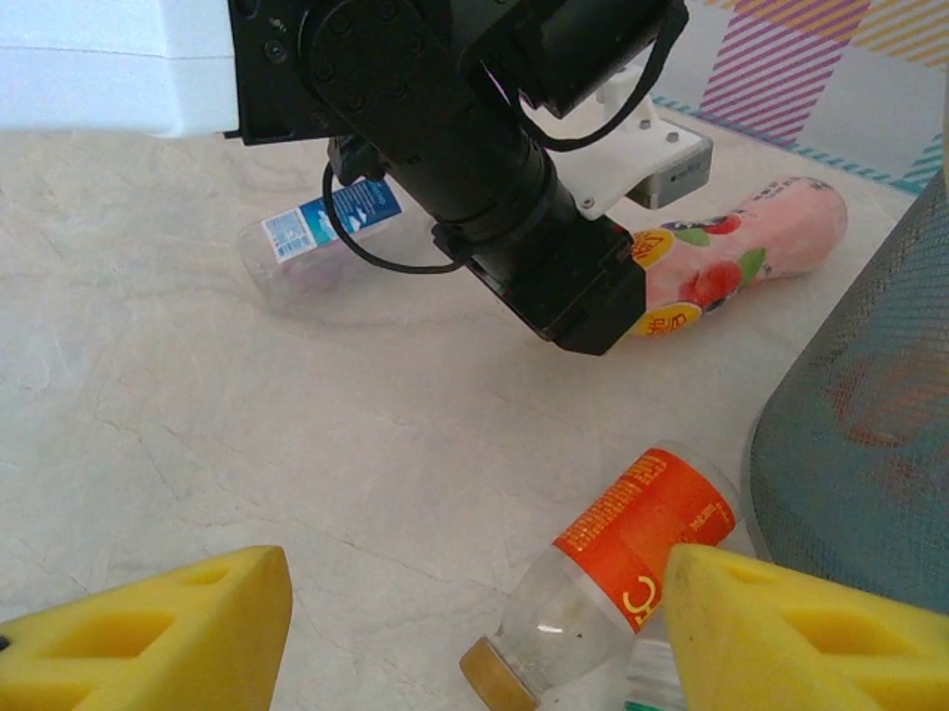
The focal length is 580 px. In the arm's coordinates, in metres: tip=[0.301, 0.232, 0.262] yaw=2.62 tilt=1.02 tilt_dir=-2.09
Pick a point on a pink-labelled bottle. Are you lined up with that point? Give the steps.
Pink-labelled bottle: pixel (789, 225)
Where the gripper would land, going straight down: (482, 670)
Gap right in the picture ≈ 0.201 m
Gap up in the picture ≈ 0.245 m
Picture right, in the arm's axes = (cos(yaw), sin(yaw)) = (cos(2.62), sin(2.62)) = (-0.867, 0.498)
Picture up, in the arm's axes = (-sin(yaw), cos(yaw)) = (-0.498, -0.867)
Move = gap right * picture right + gap up * picture up = 0.201 * (-0.867, 0.498) + 0.245 * (-0.498, -0.867) = (-0.296, -0.112) m
Goal = tip + move = (0.301, 0.232) + (-0.296, -0.112) = (0.005, 0.120) m
Distance to move = sqrt((-0.296)^2 + (-0.112)^2) = 0.316 m
Lined up (within 0.02 m)? 0.316 >= 0.02, so no
